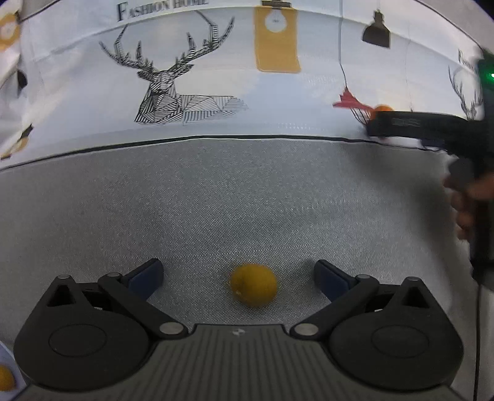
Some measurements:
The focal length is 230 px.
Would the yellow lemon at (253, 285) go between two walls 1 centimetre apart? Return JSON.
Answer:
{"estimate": false}
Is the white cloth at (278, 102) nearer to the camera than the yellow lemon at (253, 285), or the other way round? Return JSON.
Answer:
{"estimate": "yellow lemon"}
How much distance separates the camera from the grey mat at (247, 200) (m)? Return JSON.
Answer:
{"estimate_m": 0.173}
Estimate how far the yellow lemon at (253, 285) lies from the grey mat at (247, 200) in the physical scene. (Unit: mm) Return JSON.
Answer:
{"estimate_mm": 69}
